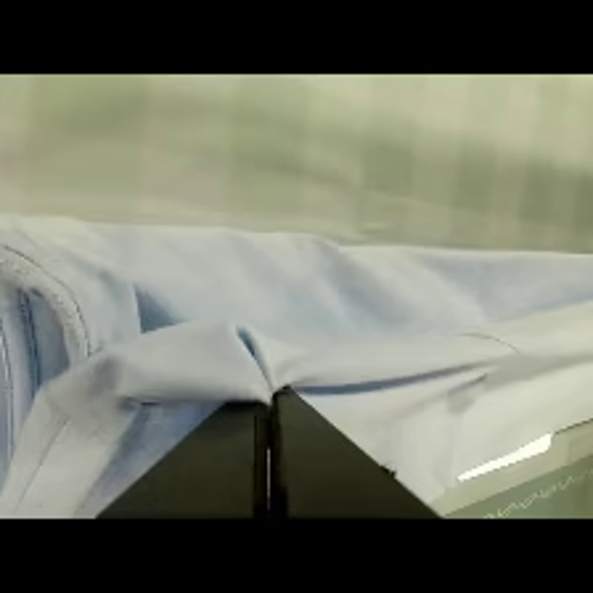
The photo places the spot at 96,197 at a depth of 21 cm.
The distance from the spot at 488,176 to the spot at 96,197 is 24 cm.
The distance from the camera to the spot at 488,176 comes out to 37 cm.
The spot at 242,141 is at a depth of 25 cm.
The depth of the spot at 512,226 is 39 cm.
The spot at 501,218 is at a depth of 38 cm.
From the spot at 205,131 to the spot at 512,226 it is 23 cm.
